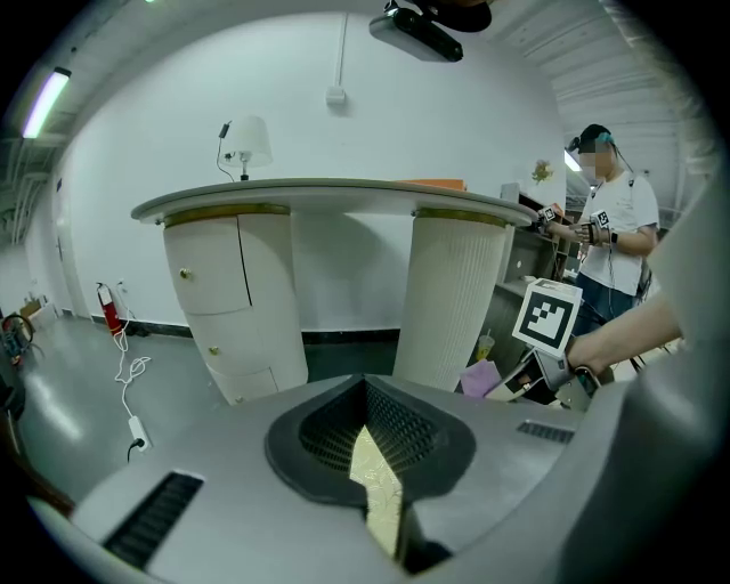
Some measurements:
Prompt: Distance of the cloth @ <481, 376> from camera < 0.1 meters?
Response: No

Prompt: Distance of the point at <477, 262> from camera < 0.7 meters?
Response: Yes

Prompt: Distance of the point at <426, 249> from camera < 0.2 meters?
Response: No

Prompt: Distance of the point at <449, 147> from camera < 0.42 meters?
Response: No

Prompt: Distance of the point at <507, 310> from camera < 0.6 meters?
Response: No

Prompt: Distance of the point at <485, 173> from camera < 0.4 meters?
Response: No

